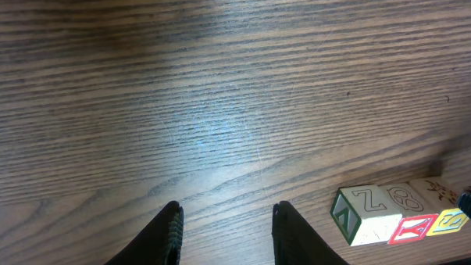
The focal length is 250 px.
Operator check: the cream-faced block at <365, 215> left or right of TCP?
Right
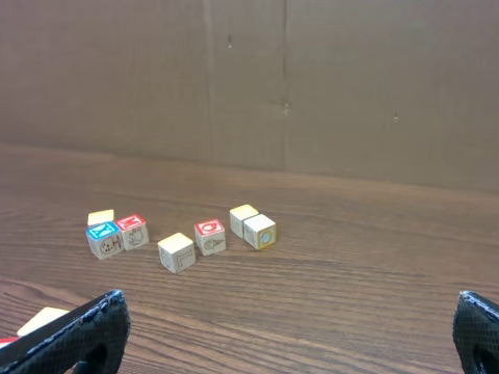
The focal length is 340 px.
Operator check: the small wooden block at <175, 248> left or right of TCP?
Left
